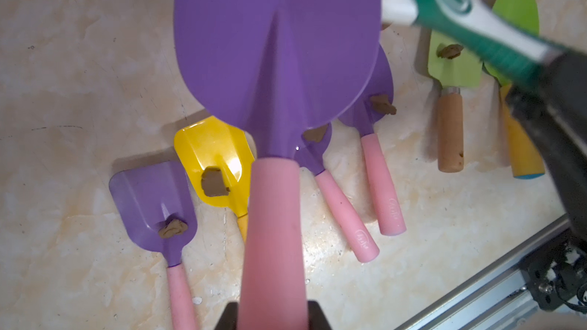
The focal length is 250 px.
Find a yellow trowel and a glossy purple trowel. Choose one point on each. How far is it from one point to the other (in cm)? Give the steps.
Yellow trowel: pixel (211, 145), depth ~ 25.6 cm
Glossy purple trowel: pixel (309, 153), depth ~ 27.4 cm
Difference across the image ~ 10.4 cm
Depth difference = 27.4 - 25.6 = 1.8 cm
Straight-line distance = sqrt(difference across the image**2 + depth difference**2) = sqrt(10.4**2 + 1.8**2) = 10.6 cm
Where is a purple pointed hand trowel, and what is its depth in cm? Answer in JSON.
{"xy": [150, 190], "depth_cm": 25.0}
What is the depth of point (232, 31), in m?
0.088
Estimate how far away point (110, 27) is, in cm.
24.9
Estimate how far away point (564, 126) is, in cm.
10.8
